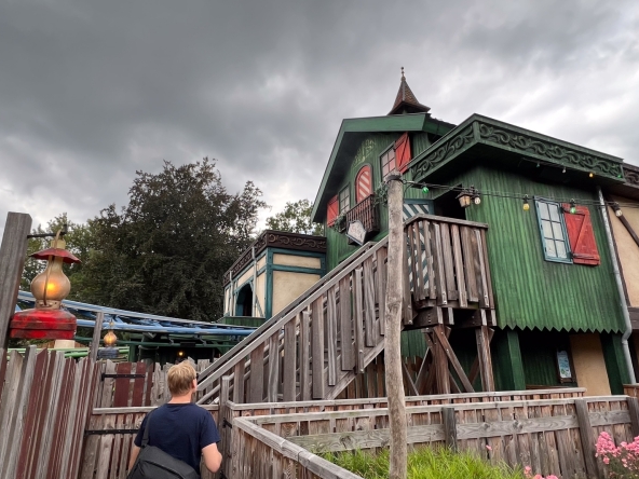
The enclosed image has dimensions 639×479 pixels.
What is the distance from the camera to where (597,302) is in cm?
1051

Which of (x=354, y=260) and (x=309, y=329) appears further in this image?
(x=354, y=260)

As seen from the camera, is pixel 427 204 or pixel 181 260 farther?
pixel 181 260

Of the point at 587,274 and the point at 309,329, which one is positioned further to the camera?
the point at 587,274

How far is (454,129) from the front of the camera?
9.73m

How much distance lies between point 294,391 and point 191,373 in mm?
3766

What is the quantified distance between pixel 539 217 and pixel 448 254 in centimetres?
327

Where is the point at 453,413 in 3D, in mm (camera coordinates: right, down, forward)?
(1774, 2308, 5412)

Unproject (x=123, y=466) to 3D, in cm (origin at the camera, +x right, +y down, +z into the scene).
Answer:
(-246, 286, 506)

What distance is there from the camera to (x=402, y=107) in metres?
15.9

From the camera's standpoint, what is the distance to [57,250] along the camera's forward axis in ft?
12.1

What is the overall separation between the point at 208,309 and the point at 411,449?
2425cm

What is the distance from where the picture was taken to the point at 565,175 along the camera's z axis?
432 inches

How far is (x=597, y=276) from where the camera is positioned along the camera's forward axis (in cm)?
1080

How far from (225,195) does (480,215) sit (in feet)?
77.8

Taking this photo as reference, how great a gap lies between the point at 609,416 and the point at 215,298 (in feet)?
79.2

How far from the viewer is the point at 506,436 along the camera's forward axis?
564 centimetres

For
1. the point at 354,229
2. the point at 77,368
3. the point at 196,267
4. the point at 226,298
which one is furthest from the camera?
the point at 196,267

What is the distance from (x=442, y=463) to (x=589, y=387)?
889 centimetres

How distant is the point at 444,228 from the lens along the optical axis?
29.5ft

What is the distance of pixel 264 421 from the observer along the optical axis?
14.5ft

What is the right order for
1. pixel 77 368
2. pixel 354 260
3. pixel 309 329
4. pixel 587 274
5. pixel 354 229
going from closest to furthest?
pixel 77 368
pixel 309 329
pixel 354 260
pixel 587 274
pixel 354 229

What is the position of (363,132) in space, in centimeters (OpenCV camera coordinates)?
(163, -401, 1567)
